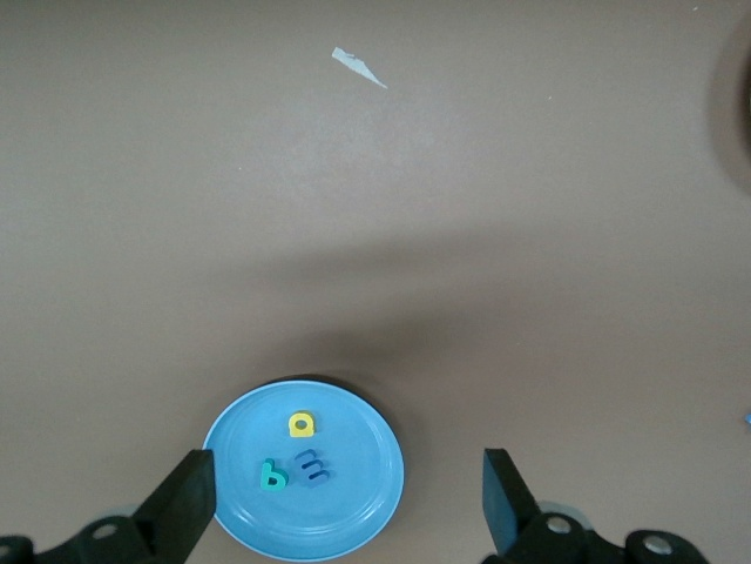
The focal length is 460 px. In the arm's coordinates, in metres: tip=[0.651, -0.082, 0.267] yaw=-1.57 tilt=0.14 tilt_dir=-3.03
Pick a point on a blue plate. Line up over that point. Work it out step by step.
Blue plate: pixel (306, 498)
Going straight down, the gripper lands at: (363, 287)
Error right in the picture ≈ -0.065 m
Error up in the picture ≈ -0.219 m
Picture right, in the arm's axes = (cos(yaw), sin(yaw)) = (cos(-1.57), sin(-1.57)) = (0.001, -1.000)
Picture up, in the arm's axes = (-sin(yaw), cos(yaw)) = (1.000, 0.001)
Move = error right × picture right + error up × picture up = -0.065 × (0.001, -1.000) + (-0.219) × (1.000, 0.001) = (-0.219, 0.065) m
Target = tip + move = (0.651, -0.082) + (-0.219, 0.065) = (0.432, -0.017) m
Length of the move = √((-0.219)² + 0.065²) = 0.228 m
Already lined up (within 0.02 m)? 0.228 ≥ 0.02, so no
